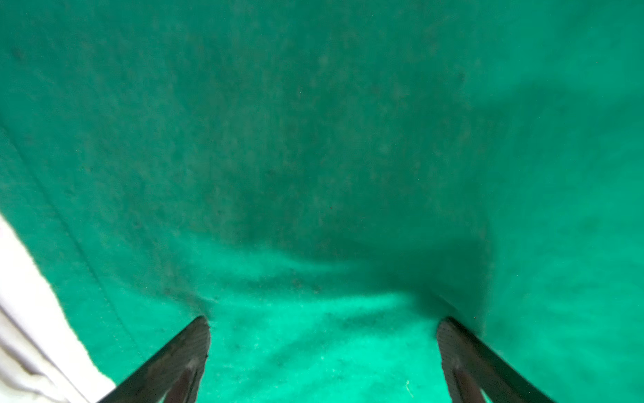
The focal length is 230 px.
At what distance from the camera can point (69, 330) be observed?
115mm

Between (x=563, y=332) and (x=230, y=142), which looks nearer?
(x=230, y=142)

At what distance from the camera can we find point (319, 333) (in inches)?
4.01

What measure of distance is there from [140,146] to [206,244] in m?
0.036

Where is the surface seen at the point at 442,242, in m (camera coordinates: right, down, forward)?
(0.040, 0.013, 0.077)

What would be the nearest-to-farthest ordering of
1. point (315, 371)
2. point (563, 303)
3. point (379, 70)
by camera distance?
1. point (379, 70)
2. point (563, 303)
3. point (315, 371)

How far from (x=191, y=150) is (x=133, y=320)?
0.089m

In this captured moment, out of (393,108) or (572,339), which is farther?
(572,339)

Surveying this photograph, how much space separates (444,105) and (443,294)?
6.3 cm

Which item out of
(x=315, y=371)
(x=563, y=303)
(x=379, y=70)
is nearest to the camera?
(x=379, y=70)

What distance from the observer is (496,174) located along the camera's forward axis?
0.066m

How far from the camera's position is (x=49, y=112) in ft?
0.223

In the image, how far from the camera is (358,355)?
10.7 centimetres

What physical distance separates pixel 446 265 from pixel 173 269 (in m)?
0.102

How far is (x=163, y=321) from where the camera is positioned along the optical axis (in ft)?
0.348

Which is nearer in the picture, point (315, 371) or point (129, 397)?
point (129, 397)

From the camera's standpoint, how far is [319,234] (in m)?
0.079

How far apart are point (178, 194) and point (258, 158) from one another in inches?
1.22

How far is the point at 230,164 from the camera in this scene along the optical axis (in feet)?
0.233

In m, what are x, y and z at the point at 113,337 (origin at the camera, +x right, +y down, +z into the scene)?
(-0.101, 0.062, 0.114)

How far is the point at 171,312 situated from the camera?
0.338 feet

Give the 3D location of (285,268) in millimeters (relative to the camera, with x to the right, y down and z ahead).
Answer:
(-13, 23, 87)

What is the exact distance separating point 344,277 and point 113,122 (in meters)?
0.086
